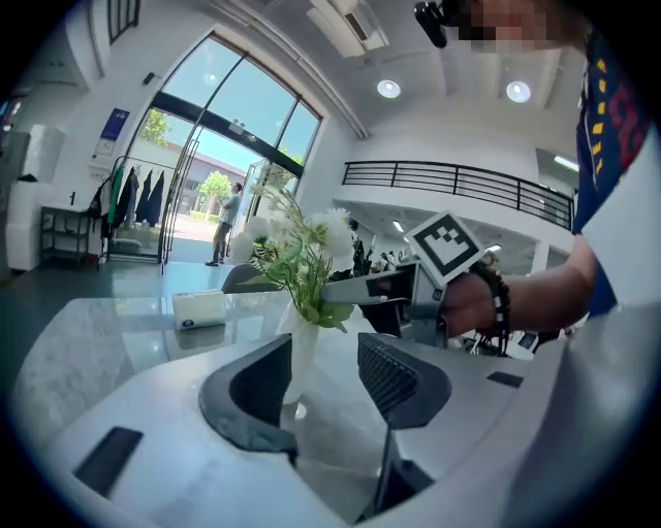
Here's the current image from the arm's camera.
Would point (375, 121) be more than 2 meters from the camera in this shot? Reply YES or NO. YES
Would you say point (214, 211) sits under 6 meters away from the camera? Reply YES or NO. YES
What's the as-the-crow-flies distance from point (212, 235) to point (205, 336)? About 3.38 meters
